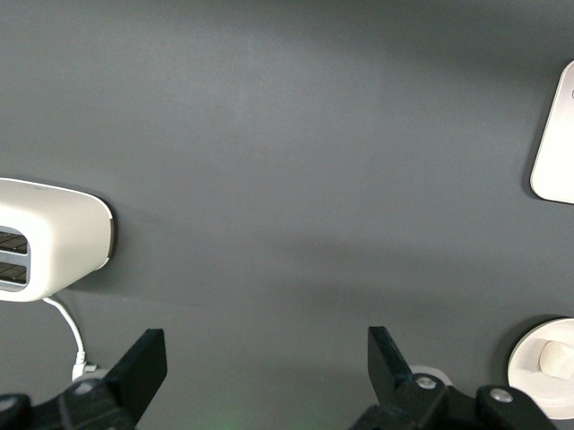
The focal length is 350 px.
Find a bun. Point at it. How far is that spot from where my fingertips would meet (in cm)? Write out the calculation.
Where the fingertips would meet: at (268, 350), depth: about 16.4 cm
Bun: at (555, 357), depth: about 60.4 cm
Ahead = object depth - fingertip depth = 60.4 - 16.4 = 44.0 cm
Right of the fingertips: about 47.6 cm
Down from the fingertips: about 18.2 cm
Straight-line distance = sqrt(ahead^2 + right^2 + down^2) = sqrt(44.0^2 + 47.6^2 + 18.2^2) = 67.3 cm
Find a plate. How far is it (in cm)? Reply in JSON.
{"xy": [525, 364], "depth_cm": 62.2}
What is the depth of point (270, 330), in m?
0.630
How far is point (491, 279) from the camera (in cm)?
60.0
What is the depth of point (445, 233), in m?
0.584
